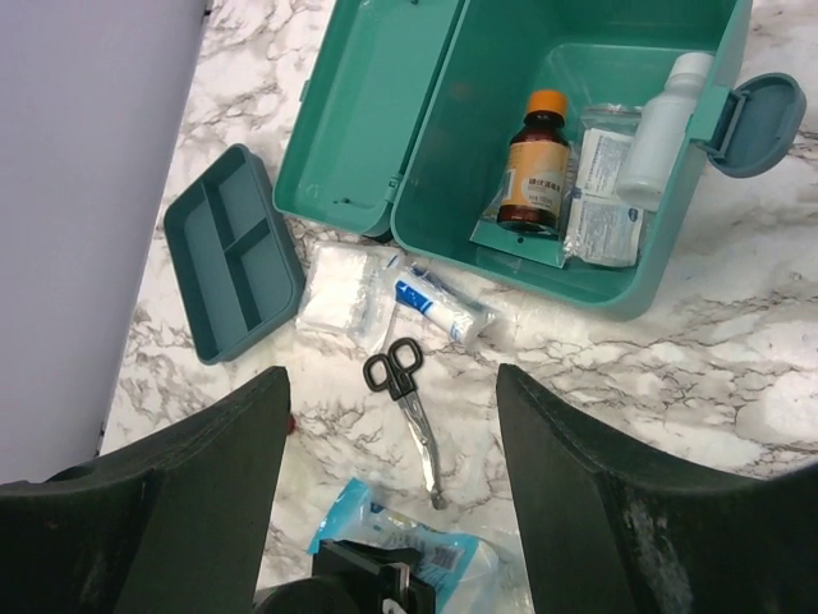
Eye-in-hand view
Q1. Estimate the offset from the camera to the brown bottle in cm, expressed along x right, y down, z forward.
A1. 8.9, -10.9, 35.1

